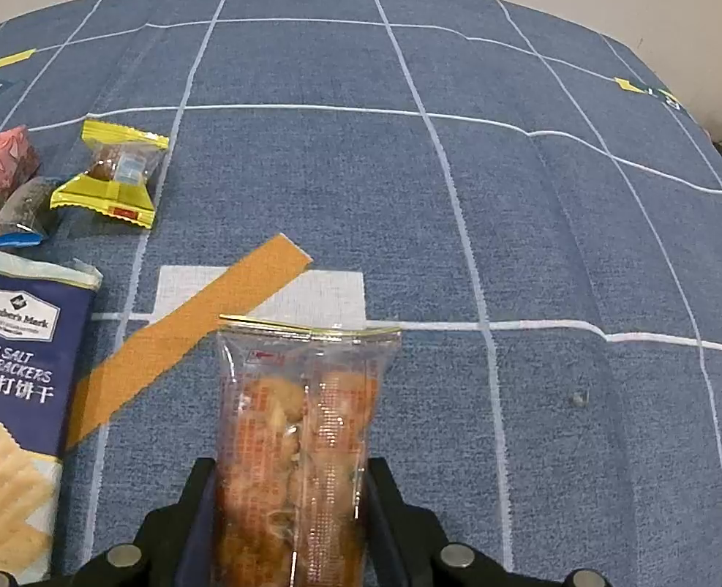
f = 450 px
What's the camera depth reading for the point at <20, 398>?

10.2 cm

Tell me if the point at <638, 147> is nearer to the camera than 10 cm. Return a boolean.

False

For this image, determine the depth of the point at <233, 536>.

9.5 cm

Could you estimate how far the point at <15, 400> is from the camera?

10.1 cm

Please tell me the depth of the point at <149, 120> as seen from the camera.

20.1 cm

